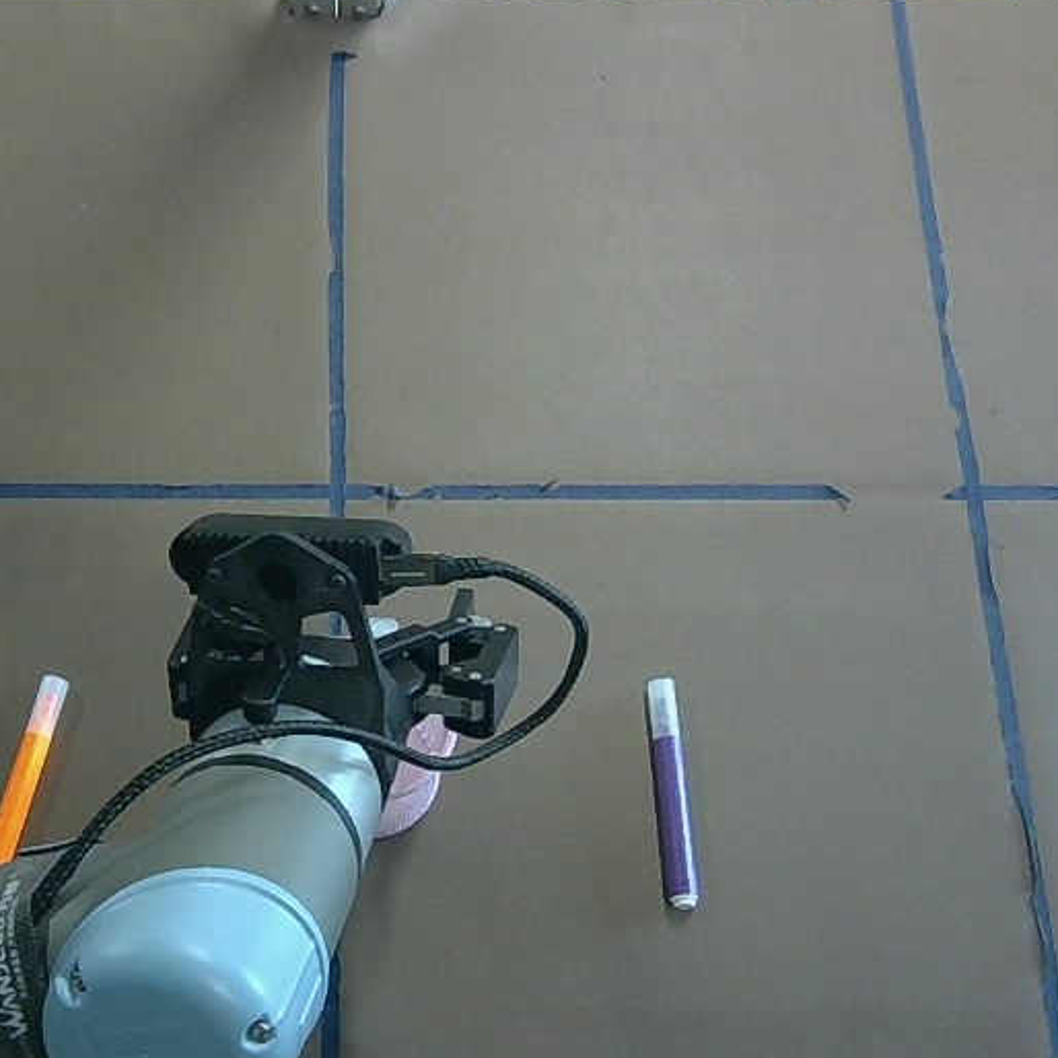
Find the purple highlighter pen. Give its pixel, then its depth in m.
(663, 696), 0.852 m
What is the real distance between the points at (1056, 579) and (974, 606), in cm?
5.9
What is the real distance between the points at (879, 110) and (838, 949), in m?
0.591
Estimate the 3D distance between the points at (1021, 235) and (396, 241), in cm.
42.3
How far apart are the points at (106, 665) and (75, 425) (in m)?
0.165
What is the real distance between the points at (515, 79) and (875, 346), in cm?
31.6
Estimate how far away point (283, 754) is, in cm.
49.0
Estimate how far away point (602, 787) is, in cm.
83.0
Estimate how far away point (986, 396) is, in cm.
92.6
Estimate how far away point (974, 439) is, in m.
0.913
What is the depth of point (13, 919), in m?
0.444
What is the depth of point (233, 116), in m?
1.002
